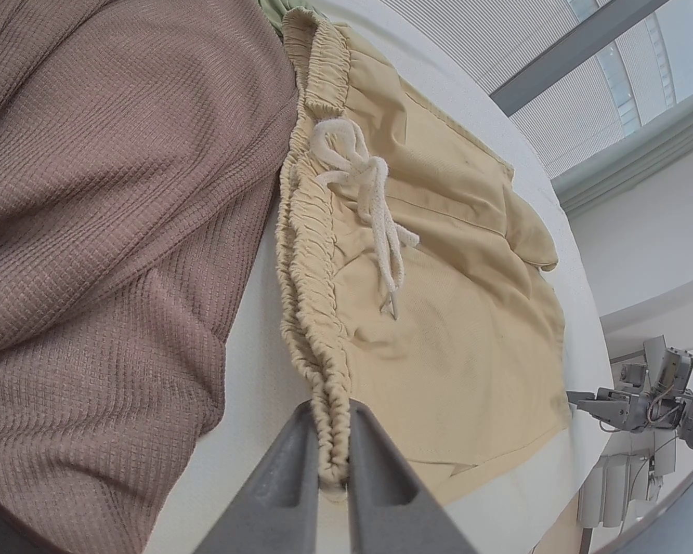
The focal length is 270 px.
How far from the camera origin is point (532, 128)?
4.056 feet

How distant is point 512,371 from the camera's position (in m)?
0.235

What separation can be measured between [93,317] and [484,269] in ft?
0.873

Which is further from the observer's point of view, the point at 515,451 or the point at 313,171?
the point at 515,451

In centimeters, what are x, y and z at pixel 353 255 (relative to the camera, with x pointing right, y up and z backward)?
(0.4, 1.1, -14.0)

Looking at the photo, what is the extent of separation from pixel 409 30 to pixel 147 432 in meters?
0.987

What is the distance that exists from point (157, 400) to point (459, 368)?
0.179 metres

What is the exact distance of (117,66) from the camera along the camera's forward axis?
7.0 cm

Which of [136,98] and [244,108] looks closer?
[136,98]

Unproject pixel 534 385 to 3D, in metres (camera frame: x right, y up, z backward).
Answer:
(0.211, -0.123, -0.258)

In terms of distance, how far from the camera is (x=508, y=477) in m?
0.189

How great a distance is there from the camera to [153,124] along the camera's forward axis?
8.3 centimetres

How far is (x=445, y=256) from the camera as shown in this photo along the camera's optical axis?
209mm

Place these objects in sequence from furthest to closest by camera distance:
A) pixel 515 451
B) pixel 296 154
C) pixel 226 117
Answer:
pixel 515 451
pixel 296 154
pixel 226 117

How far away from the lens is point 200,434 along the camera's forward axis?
85 mm

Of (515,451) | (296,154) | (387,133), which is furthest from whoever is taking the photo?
(515,451)

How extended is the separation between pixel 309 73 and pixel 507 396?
0.301 metres

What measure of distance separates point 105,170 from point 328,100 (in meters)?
0.133

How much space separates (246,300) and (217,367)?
0.036 metres

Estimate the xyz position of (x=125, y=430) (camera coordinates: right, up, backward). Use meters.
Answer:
(-0.067, -0.049, -0.060)

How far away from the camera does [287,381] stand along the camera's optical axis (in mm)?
120

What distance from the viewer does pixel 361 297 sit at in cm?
14.0

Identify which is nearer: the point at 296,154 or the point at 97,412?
the point at 97,412
